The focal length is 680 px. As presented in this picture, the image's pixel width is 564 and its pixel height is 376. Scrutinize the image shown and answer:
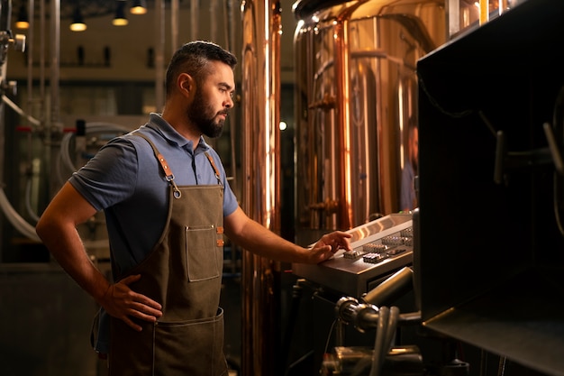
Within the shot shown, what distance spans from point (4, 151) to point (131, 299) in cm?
416

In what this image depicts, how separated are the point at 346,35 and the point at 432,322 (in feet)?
5.22

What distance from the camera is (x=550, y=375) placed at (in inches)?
30.7

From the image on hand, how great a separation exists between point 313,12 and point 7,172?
375 centimetres

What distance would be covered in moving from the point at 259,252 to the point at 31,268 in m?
2.47

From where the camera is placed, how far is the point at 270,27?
9.00 ft

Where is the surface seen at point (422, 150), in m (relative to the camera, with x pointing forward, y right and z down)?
(1.04, 0.21, -0.06)

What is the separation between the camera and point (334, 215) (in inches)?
99.9

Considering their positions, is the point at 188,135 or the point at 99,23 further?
the point at 99,23

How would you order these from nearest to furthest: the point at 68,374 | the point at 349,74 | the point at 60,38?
the point at 349,74
the point at 68,374
the point at 60,38

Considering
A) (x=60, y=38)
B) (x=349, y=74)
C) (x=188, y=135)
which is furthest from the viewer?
(x=60, y=38)

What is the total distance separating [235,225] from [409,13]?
3.01 ft

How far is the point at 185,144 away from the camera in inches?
79.7

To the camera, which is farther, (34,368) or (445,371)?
(34,368)

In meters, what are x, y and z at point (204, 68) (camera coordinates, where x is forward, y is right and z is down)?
(2.08, -0.24, -0.36)

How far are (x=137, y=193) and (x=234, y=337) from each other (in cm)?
229

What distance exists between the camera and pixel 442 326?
1027 millimetres

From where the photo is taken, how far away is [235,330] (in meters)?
3.98

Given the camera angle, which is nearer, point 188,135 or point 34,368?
point 188,135

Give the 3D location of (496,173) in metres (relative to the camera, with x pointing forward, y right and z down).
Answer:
(0.95, 0.30, -0.02)

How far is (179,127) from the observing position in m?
2.06

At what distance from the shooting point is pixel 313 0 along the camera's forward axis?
2637mm

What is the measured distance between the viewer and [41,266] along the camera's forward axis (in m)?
4.26
